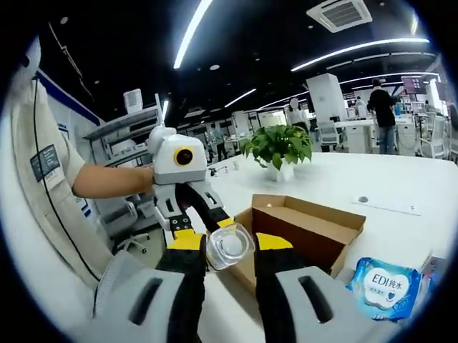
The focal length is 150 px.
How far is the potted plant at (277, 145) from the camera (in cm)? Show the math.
Real size ≈ 24.8 cm
Edge pixels: (259, 128), (296, 162)
Size in pixels = √((296 − 259)² + (162 − 128)²) = 50 px
Depth = focal length × real size ÷ size in pixels = 150 × 24.8 ÷ 50 = 74.4 cm
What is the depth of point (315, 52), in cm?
240.6
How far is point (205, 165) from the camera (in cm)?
21.4
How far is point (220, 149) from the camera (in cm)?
606.3
